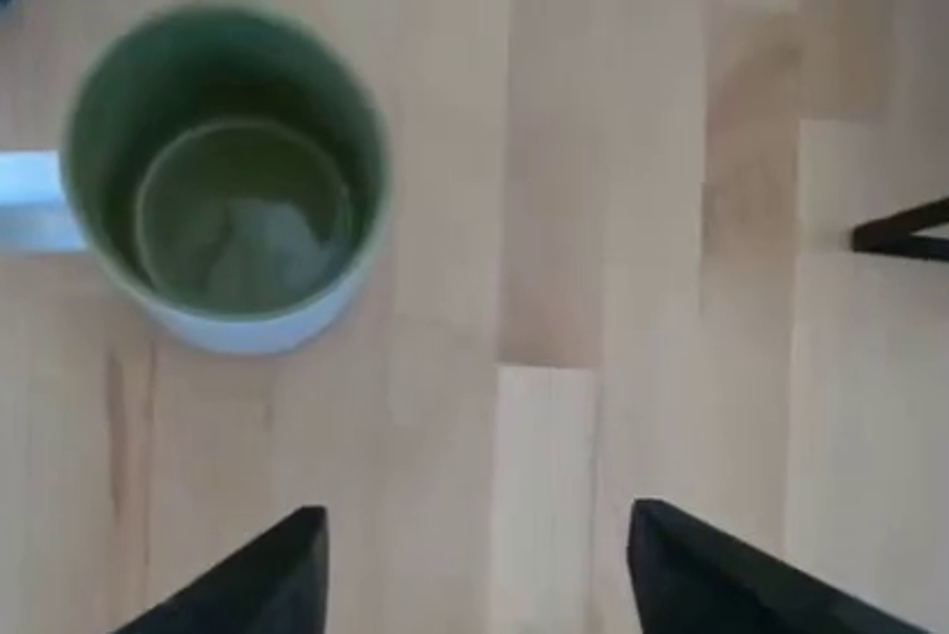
left or right: which way does the mug located at 215,183 go to reach the black frame rail located at 885,238?
right
Is the handle located at 5,185 positioned on the right or on the left of the mug located at 215,183, as seen in the image?
left
Does the black frame rail located at 885,238 have to move farther from or closer to the camera to get to the handle located at 5,185?
closer
